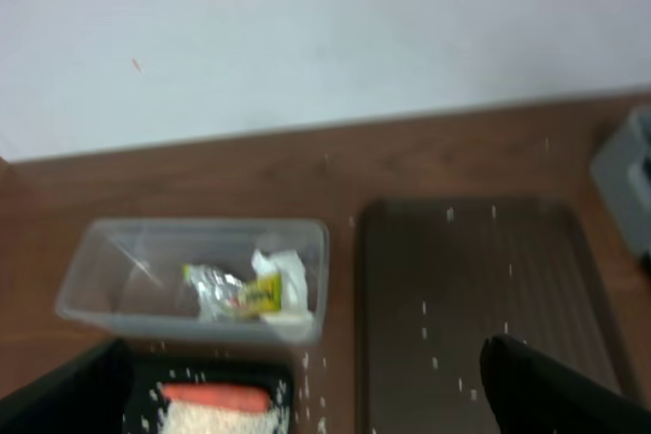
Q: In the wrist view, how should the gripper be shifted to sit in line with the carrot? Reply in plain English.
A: The gripper is lined up with the carrot once it moves 0.075 meters to the left and 0.306 meters down.
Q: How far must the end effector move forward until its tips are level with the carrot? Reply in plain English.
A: The forward distance from the fingertips along the gripper's axis to the carrot is 0.235 meters.
